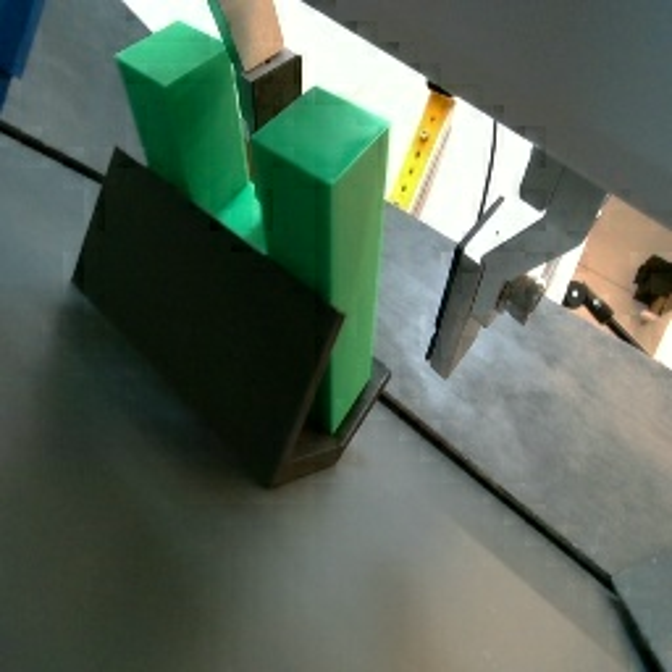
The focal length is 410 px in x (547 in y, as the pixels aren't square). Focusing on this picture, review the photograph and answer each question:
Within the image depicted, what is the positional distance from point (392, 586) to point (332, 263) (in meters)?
0.077

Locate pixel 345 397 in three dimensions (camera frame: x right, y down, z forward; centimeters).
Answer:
(0.7, 1.8, 17.1)

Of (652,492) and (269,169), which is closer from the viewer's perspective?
(269,169)

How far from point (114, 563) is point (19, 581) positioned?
0.050 ft

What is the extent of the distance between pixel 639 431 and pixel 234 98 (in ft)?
1.237

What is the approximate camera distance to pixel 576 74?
6.1 centimetres

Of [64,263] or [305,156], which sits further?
[64,263]

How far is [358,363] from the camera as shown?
0.168 meters

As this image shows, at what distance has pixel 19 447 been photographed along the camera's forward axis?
87 mm

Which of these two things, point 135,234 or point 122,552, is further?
point 135,234

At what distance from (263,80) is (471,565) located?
167 millimetres

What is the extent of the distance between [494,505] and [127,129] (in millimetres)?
507

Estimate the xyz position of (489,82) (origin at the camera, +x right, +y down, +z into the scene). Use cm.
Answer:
(2.8, -3.3, 6.9)

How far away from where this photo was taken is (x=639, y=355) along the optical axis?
1.285 feet

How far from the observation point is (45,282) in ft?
0.532

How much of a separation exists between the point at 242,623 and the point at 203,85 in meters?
0.129

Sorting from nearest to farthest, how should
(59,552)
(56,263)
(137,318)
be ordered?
(59,552), (137,318), (56,263)

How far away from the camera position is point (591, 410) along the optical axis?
35.5 centimetres

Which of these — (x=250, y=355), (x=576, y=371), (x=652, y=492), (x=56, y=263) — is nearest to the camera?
(x=250, y=355)

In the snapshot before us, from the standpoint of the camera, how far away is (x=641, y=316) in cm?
375.3

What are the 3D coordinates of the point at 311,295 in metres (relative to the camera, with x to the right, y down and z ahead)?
(-0.005, -0.010, 0.130)

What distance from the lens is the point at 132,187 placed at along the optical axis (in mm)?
166

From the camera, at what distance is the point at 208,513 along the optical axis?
105 mm
